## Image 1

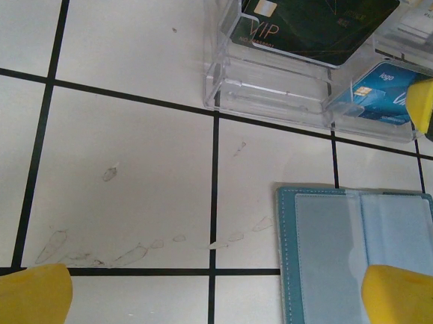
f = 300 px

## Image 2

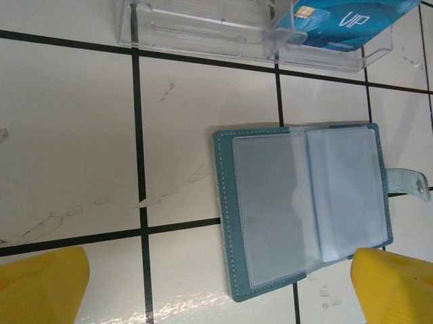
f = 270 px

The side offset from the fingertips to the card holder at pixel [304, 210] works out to 59 mm to the right.
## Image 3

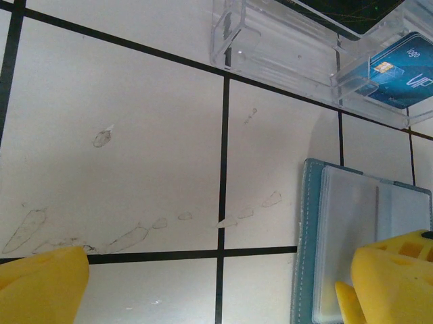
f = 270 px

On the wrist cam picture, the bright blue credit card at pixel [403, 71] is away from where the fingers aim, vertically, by 48 mm up.
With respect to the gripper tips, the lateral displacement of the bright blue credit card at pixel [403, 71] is 131 mm to the right.
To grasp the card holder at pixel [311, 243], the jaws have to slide right.
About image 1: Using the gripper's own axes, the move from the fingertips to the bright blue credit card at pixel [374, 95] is 117 mm to the right, 26 mm up and 150 mm forward.
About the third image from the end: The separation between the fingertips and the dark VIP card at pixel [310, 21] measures 157 mm.
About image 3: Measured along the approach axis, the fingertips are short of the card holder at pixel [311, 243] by 55 mm.
